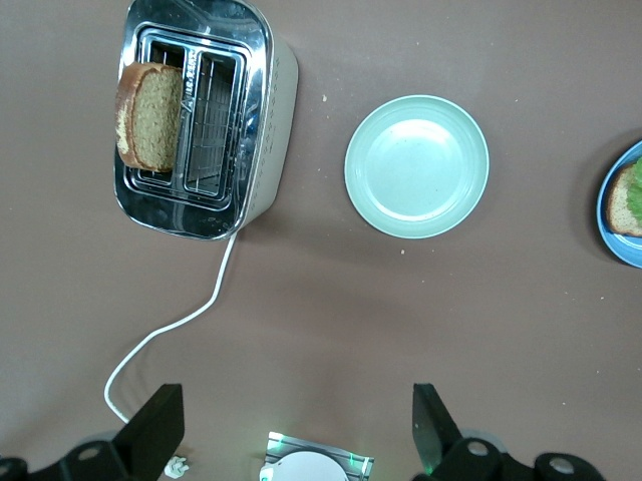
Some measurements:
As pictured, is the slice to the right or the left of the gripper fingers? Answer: left
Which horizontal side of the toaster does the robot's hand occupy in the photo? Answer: right
